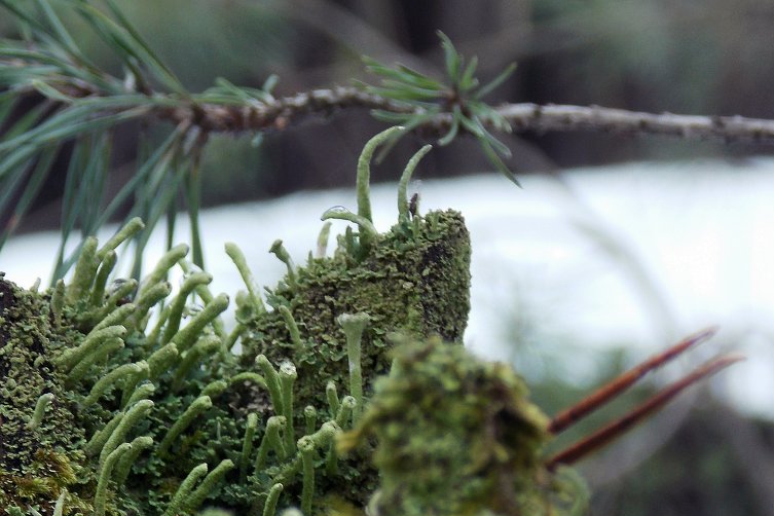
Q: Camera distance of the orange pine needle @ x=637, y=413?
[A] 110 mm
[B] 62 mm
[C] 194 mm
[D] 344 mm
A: [C] 194 mm
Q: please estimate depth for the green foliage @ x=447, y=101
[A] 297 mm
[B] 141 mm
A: [A] 297 mm
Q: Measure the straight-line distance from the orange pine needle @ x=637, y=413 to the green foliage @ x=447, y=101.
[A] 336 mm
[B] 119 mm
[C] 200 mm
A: [B] 119 mm
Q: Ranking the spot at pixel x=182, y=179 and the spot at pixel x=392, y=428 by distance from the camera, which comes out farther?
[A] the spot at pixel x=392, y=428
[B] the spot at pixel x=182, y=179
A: [B] the spot at pixel x=182, y=179
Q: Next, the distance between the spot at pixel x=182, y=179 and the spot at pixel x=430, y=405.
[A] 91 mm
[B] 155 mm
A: [B] 155 mm
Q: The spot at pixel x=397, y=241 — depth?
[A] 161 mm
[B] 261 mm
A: [B] 261 mm
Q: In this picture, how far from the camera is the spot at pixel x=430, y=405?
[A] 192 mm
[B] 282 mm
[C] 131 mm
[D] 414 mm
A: [A] 192 mm
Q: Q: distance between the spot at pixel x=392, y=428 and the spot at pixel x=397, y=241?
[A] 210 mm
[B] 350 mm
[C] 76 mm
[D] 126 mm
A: [C] 76 mm
